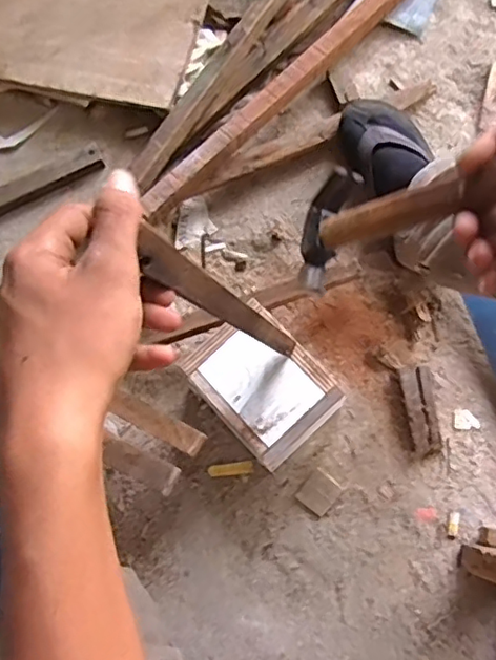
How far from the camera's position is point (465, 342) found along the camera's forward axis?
78.8cm

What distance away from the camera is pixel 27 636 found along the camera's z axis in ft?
0.696

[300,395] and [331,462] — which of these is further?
[331,462]

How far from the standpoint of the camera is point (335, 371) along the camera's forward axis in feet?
2.595

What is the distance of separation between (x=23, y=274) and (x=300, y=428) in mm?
453

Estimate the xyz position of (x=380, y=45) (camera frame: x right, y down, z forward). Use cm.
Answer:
(19.7, -41.7, 92.1)

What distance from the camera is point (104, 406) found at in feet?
0.819

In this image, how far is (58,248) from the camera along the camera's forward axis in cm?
28.6

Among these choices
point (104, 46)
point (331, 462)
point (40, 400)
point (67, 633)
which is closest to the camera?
point (67, 633)

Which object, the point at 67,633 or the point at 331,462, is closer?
the point at 67,633

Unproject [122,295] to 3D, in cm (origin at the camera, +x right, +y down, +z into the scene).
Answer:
(-5.3, -1.4, 26.3)

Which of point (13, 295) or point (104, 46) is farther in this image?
point (104, 46)

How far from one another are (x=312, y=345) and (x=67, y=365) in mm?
581

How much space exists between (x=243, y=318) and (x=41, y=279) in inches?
9.83

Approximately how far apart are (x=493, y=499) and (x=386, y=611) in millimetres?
189

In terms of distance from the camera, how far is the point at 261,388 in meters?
0.689

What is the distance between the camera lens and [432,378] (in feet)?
2.535

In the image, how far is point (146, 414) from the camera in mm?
702

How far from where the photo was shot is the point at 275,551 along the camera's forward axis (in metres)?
0.745

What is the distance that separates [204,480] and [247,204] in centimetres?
38.1

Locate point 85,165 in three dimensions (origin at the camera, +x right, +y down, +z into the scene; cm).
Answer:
(-21.7, -22.0, 84.6)

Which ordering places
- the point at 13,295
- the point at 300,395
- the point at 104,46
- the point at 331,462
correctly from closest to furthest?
the point at 13,295, the point at 300,395, the point at 331,462, the point at 104,46

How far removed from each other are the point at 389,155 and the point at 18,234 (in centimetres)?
50.0
